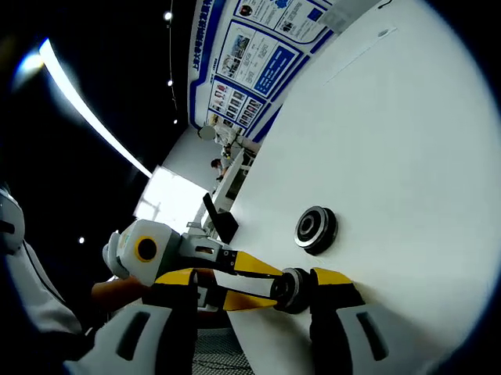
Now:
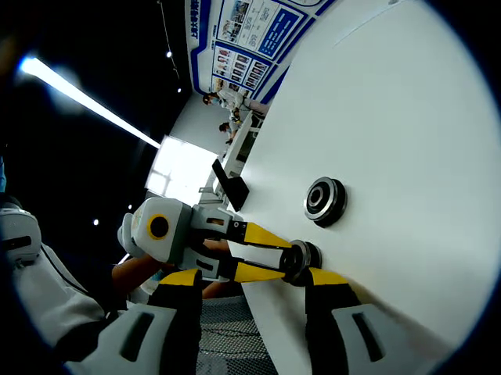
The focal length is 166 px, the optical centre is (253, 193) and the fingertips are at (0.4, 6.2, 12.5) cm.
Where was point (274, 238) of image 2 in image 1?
[265, 266]
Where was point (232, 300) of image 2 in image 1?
[218, 331]
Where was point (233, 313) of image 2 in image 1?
[218, 344]
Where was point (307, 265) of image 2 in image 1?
[299, 292]
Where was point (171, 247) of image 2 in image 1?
[158, 271]
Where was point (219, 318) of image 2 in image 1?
[203, 349]
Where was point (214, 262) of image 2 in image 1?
[202, 291]
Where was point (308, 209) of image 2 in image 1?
[299, 238]
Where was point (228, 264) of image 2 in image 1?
[216, 293]
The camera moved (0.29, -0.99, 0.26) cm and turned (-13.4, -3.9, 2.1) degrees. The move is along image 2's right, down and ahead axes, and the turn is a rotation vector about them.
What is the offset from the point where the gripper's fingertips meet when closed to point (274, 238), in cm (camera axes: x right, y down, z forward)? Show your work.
In image 1: (265, 266)
Lens distortion: too large to triangulate
Estimated depth ≈ 14.8 cm
Right of the camera ≈ 1.9 cm
Down from the camera ≈ 4.2 cm
Offset = (right, down, depth) − fingertips = (1.9, 4.2, 14.8) − (0.4, 6.2, 12.5) = (1.5, -2.0, 2.3) cm
Is that point where the fingertips would close? no
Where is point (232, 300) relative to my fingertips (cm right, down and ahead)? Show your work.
In image 1: (218, 331)
Lens distortion: too large to triangulate
Estimated depth ≈ 22.5 cm
Right of the camera ≈ -3.4 cm
Down from the camera ≈ 17.2 cm
Offset = (right, down, depth) − fingertips = (-3.4, 17.2, 22.5) − (0.4, 6.2, 12.5) = (-3.8, 11.0, 10.0) cm
Is that point where the fingertips would close? no
